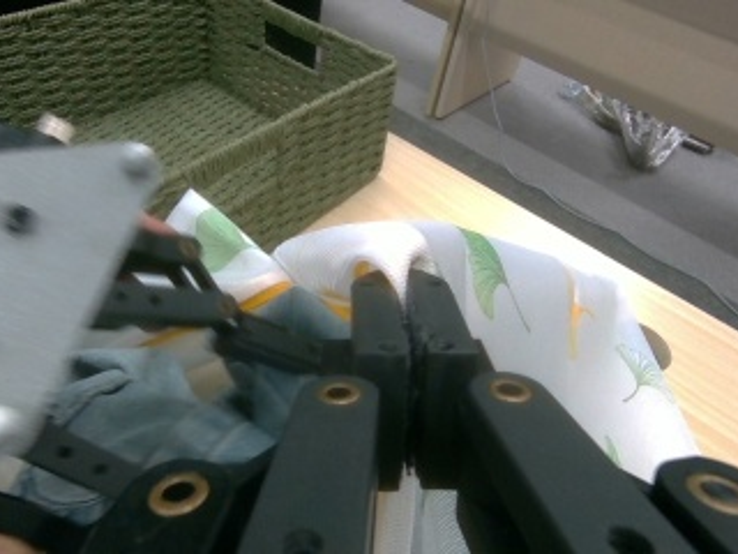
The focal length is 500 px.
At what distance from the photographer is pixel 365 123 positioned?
0.44 m

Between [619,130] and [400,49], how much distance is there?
0.98 metres

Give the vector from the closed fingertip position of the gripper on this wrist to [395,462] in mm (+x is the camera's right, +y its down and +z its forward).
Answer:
(0, 23, -31)

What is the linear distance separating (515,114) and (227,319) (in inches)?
81.19

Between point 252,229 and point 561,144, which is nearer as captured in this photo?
point 252,229

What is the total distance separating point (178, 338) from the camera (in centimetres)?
26.5

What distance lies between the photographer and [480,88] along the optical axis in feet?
6.52

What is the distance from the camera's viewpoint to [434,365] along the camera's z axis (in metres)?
0.08

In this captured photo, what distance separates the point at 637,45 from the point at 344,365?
5.334 feet

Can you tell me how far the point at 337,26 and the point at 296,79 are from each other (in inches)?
80.10

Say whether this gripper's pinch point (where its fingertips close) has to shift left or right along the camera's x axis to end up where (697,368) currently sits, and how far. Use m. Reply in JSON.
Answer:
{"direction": "right", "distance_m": 0.262}

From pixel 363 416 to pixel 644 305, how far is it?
460 mm

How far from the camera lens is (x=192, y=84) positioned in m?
0.57

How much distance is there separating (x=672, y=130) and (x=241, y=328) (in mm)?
2134

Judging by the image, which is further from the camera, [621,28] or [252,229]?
[621,28]

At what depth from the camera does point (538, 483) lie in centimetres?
5.4

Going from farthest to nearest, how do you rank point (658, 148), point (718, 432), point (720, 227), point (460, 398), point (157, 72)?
point (658, 148) → point (720, 227) → point (157, 72) → point (718, 432) → point (460, 398)

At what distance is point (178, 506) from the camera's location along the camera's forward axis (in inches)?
2.12

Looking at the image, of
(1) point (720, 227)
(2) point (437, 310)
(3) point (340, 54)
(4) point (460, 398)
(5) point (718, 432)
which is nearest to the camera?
(4) point (460, 398)

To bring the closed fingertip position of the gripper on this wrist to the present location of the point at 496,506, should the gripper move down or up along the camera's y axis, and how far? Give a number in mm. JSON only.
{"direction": "down", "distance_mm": 23}

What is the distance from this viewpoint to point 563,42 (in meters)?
1.50

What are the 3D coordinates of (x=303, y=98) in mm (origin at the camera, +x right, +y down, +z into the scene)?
(-69, -188, 524)

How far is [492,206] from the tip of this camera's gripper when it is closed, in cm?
42.7

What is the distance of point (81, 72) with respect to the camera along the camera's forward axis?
464 mm

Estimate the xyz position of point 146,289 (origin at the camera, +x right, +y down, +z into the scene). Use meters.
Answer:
(-0.067, 0.004, 0.148)

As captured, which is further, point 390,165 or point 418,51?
point 418,51

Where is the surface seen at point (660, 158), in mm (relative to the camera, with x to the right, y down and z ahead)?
(1075, -439, 1882)
